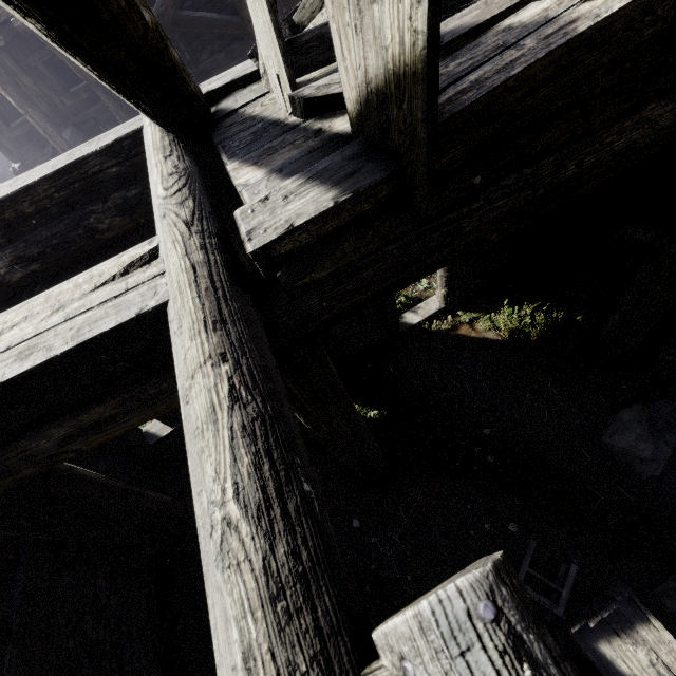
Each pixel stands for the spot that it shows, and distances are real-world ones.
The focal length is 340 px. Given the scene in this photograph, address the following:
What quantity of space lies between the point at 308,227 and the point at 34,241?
3.45 metres

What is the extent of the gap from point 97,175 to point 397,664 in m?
4.16

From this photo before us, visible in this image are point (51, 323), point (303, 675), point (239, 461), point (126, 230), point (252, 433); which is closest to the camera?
point (303, 675)

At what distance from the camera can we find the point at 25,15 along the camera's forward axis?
3.95ft

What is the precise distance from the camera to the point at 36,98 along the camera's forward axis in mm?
11531

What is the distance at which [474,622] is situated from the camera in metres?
0.70

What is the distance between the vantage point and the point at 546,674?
65 centimetres

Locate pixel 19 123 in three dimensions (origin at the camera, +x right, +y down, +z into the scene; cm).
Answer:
(-1108, -748, 1176)

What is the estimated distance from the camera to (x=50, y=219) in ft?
11.1

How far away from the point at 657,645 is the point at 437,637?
5680 millimetres

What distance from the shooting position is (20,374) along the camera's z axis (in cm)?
164

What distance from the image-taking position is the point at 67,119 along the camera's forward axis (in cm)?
1218

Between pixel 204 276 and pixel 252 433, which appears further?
pixel 204 276

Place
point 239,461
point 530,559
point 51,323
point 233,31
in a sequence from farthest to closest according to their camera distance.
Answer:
point 233,31 > point 530,559 > point 51,323 > point 239,461

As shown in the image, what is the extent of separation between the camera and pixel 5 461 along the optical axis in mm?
1986

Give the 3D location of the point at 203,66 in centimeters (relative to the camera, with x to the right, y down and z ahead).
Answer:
(-417, -842, 1047)

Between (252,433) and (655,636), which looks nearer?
(252,433)

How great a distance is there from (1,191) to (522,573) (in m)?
7.28

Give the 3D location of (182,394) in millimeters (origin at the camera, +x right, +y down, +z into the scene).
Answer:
(-600, 218, 1303)

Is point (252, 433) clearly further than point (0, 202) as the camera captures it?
No

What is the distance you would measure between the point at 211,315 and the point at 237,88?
284 cm

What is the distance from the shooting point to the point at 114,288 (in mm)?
1793

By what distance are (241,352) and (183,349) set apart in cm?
25
